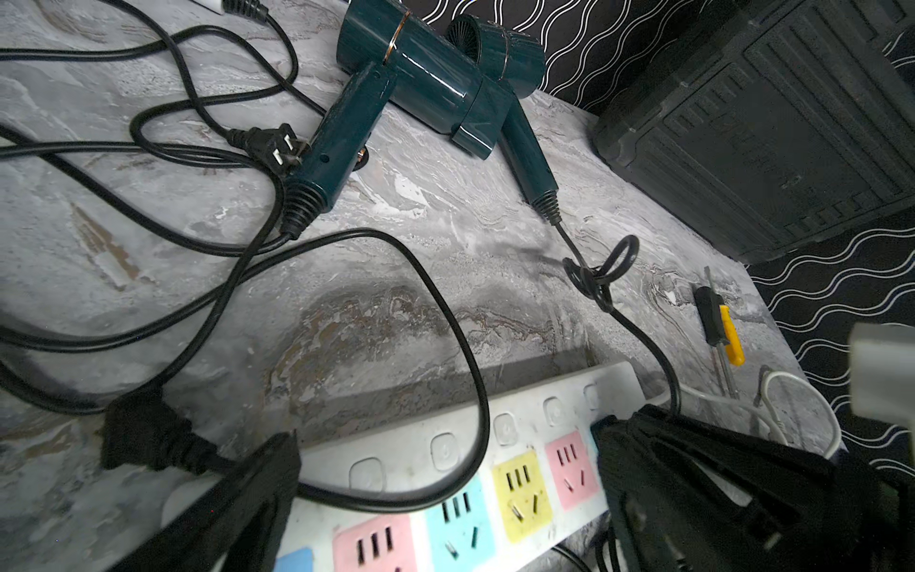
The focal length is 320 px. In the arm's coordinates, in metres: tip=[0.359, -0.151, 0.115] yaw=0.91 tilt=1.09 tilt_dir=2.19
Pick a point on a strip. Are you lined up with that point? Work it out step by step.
Strip: at (396, 460)
Going straight down, the gripper lands at: (376, 460)
Offset right in the image ≈ 0.010 m
Offset up in the image ≈ 0.000 m
Image right, in the arm's axes = (cos(yaw), sin(yaw)) = (cos(0.91), sin(0.91)) = (0.614, 0.790)
Image up, in the arm's axes = (-sin(yaw), cos(yaw)) = (-0.790, 0.614)
Move = offset right · image right + offset up · image up = 0.010 · (0.614, 0.790) + 0.000 · (-0.790, 0.614) = (0.006, 0.008) m
Target = tip + move = (0.359, -0.151) + (0.006, 0.008) = (0.365, -0.143) m
Distance to move = √(0.006² + 0.008²) = 0.010 m
Lined up (within 0.02 m)? 0.010 < 0.02, so yes
